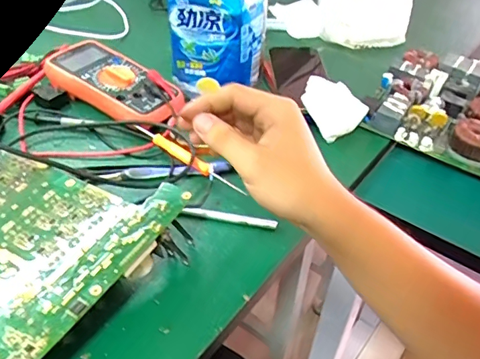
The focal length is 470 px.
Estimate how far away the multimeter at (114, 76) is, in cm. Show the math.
Edges: (53, 53), (170, 117)
Real span ≈ 16.1 cm
Span in the image = √((170 - 53)² + (117 - 53)²) = 133 px
Distance = focal length × real span / span in the image = 470 × 16.1 / 133 = 56.9 cm
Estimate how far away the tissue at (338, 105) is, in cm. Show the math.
Edges: (306, 81), (355, 128)
Real span ≈ 7.8 cm
Span in the image = √((355 - 306)² + (128 - 81)²) = 68 px
Distance = focal length × real span / span in the image = 470 × 7.8 / 68 = 53.9 cm
